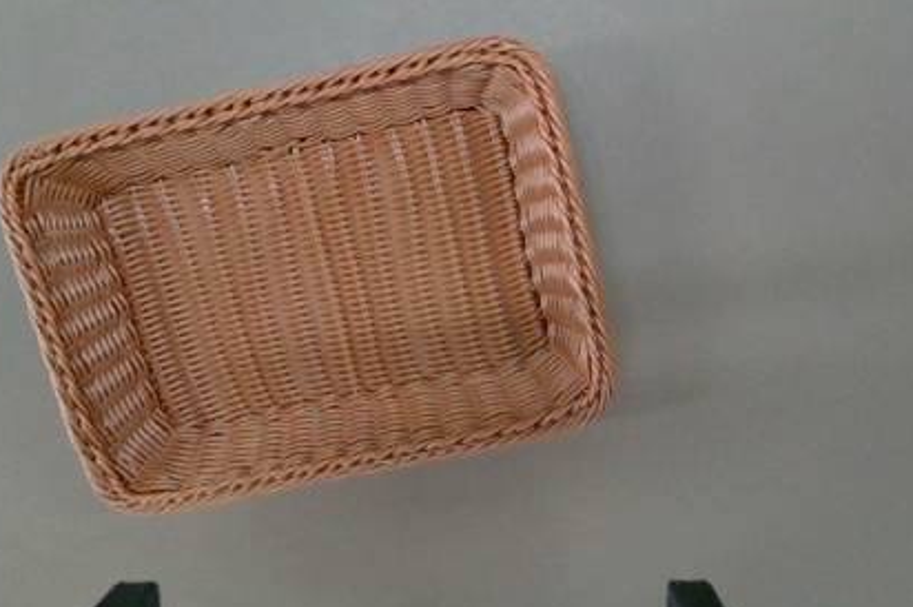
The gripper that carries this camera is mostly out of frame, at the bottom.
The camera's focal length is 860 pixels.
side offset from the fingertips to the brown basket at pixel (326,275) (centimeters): 8.7 left
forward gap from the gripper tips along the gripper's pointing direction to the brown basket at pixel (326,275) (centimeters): 42.0
